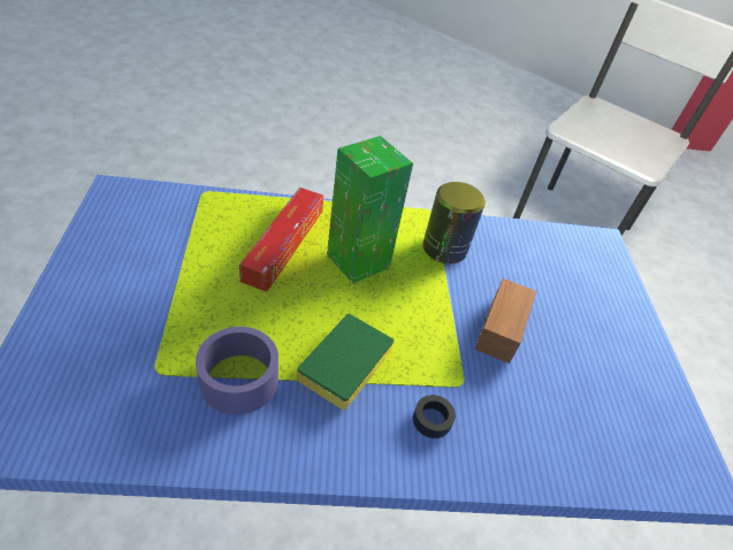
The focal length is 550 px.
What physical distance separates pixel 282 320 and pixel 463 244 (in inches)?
11.66

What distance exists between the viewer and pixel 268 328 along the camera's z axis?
0.74 metres

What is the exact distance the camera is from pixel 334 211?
2.560ft

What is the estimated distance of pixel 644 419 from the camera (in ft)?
2.35

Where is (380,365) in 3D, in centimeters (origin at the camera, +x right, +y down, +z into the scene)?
(1.8, 11.7, 71.5)

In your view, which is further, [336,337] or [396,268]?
[396,268]

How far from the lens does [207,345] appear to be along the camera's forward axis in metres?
0.65

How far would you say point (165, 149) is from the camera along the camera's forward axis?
2.40 metres

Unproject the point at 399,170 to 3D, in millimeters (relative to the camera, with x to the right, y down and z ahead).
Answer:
(42, -132, 705)

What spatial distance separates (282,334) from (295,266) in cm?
12.9

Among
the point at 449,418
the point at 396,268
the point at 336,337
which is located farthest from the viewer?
the point at 396,268

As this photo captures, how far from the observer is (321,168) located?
2.45 meters

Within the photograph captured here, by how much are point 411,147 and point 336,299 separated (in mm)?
1995

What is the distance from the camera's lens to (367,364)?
0.69m

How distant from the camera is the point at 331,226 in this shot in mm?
802

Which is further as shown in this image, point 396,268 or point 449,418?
point 396,268

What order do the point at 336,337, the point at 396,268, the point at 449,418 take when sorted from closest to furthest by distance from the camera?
the point at 449,418 → the point at 336,337 → the point at 396,268

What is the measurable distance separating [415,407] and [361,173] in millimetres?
295

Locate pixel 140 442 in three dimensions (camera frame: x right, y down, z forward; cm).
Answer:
(-25.0, 18.5, 61.0)

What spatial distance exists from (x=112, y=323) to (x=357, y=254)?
0.33 metres

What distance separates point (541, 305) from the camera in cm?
83.7

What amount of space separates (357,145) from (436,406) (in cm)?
34.8

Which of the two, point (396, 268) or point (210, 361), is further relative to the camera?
point (396, 268)
